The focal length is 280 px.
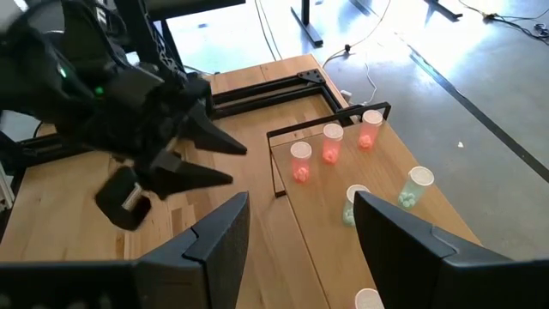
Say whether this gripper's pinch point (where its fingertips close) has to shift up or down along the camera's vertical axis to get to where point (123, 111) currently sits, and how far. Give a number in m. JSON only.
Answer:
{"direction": "up", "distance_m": 0.060}

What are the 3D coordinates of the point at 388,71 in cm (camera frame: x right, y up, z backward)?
(85.6, 65.8, -219.3)

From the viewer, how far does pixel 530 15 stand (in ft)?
8.40

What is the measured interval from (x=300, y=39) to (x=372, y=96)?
0.95 m

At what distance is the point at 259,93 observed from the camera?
2.431 feet

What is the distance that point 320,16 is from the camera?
2.81 meters

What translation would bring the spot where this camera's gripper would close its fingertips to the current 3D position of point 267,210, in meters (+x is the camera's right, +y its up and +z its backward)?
(-0.035, -0.088, -0.425)

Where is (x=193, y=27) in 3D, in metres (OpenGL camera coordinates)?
(-0.864, 1.269, -2.764)

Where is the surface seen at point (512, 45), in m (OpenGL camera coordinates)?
(1.964, 0.928, -2.325)

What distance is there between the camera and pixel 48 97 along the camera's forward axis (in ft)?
0.76

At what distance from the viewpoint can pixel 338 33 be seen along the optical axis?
257.9 centimetres

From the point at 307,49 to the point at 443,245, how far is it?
2.57m

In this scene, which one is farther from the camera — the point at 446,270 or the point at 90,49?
the point at 90,49

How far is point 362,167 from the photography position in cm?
40.7

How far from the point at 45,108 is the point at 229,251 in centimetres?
25.8

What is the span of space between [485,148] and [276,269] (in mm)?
1759

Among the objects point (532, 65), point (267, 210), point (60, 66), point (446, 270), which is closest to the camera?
point (446, 270)

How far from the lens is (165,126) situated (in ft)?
0.94

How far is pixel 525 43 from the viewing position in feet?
7.63

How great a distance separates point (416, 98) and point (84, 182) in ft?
6.65

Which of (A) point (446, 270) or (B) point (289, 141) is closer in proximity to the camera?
(A) point (446, 270)

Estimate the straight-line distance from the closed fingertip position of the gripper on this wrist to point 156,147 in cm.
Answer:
21.8

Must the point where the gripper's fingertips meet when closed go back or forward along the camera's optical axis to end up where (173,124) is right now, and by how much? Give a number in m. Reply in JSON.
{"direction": "forward", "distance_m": 0.182}

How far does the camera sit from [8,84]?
21.8 cm

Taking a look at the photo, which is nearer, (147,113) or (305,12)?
(147,113)

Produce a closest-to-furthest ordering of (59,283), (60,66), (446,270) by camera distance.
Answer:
(59,283) → (446,270) → (60,66)

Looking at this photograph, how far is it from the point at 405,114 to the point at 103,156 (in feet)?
5.90
